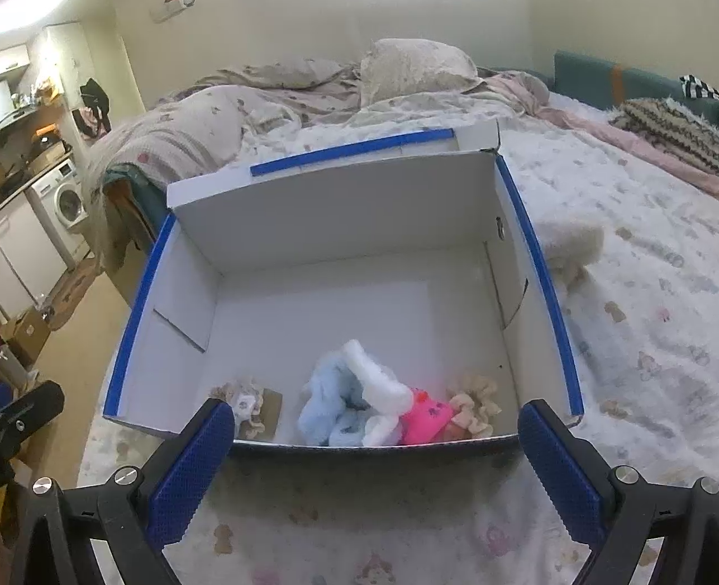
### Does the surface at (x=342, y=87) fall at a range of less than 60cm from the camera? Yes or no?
no

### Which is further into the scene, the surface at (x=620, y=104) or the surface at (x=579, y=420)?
the surface at (x=620, y=104)

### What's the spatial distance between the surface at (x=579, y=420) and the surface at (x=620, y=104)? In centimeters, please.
130cm

